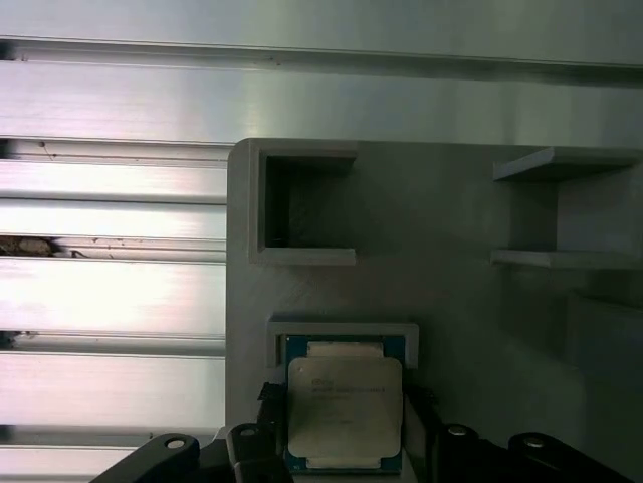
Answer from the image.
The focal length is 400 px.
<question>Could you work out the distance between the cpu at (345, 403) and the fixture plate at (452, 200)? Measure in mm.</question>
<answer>89 mm</answer>
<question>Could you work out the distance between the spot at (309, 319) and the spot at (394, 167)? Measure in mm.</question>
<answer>70 mm</answer>
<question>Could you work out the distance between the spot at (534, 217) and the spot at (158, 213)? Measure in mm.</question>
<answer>155 mm</answer>
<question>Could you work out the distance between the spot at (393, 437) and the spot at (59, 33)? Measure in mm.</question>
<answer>205 mm</answer>
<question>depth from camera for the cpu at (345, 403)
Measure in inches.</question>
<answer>5.6 in</answer>
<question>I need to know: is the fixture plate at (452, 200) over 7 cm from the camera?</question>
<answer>yep</answer>
